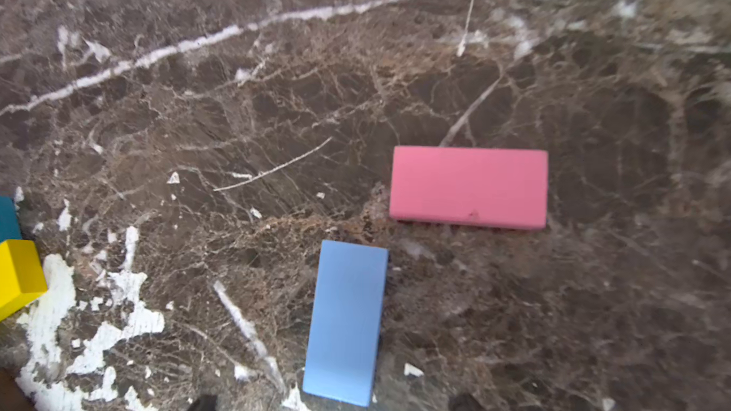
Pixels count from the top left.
What's the pink block at (469, 187)'s width? Answer in a sentence. The pink block at (469, 187) is approximately 30 mm in width.
The pink block at (469, 187) — real length? Answer in a sentence. The longest visible dimension of the pink block at (469, 187) is 61 mm.
I need the actual distance from the pink block at (469, 187) to the marble table at (155, 100), not the on-screen one. Answer in a sentence. Going straight from the pink block at (469, 187) to the marble table at (155, 100) covers 172 mm.
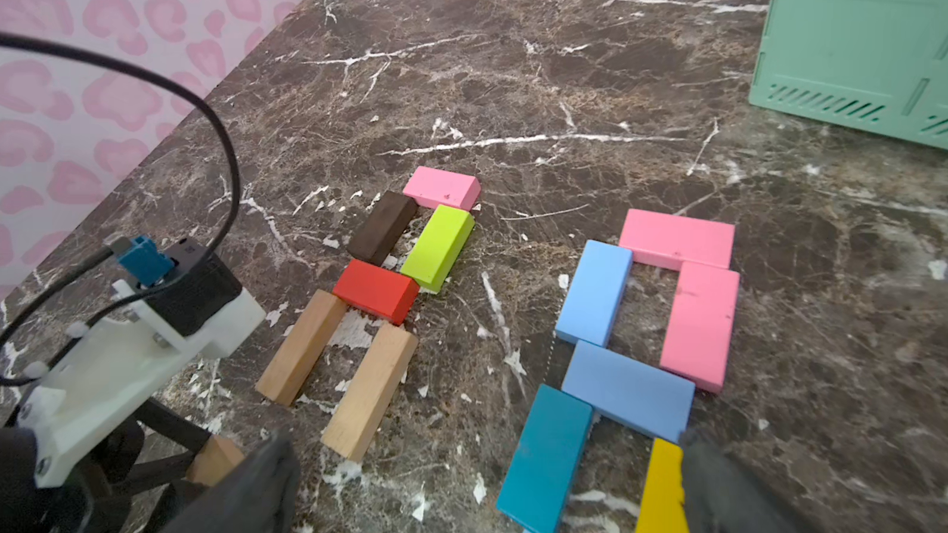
What's the teal block at (545, 462)'s width? Answer in a sentence. The teal block at (545, 462) is approximately 30 mm in width.
I need the actual distance from the green block at (439, 248) to the brown block at (382, 227), not the on-screen one. Answer in a sentence. Going straight from the green block at (439, 248) to the brown block at (382, 227) covers 59 mm.
